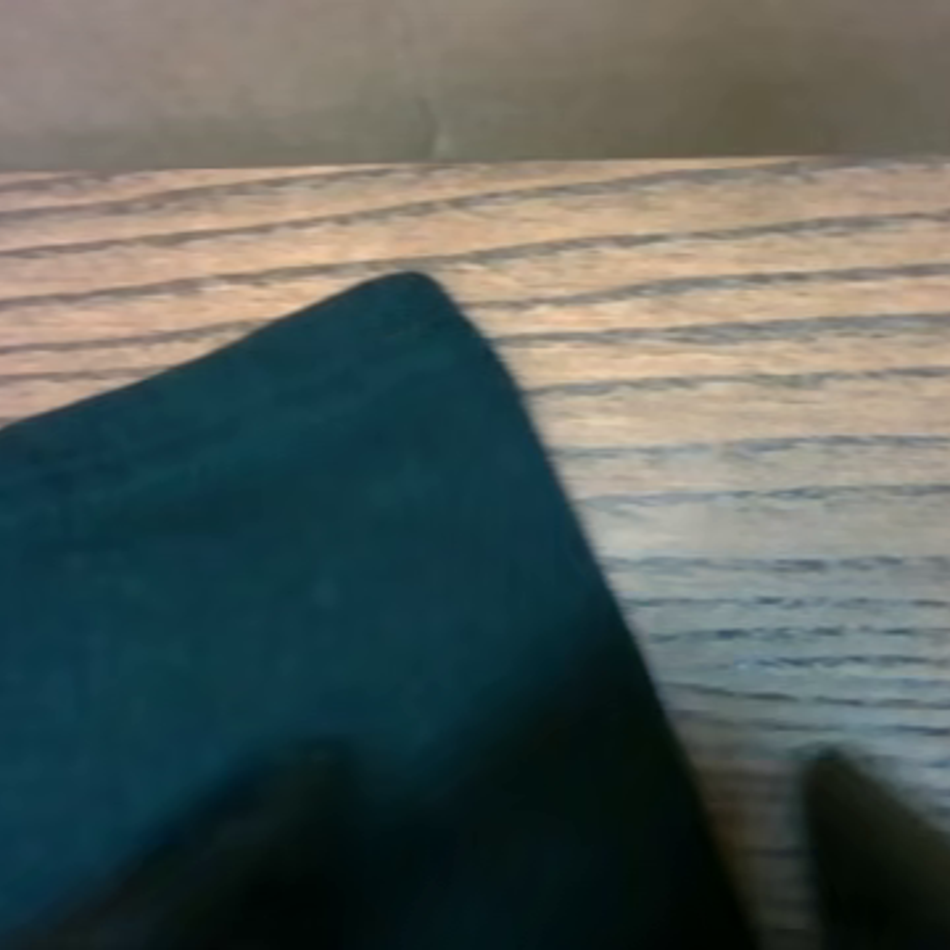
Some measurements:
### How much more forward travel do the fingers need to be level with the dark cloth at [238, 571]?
Something like 26 millimeters.

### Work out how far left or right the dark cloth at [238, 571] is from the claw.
Best guess: 42 millimeters left.

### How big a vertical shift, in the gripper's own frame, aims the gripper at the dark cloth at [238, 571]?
Offset is 12 millimeters up.

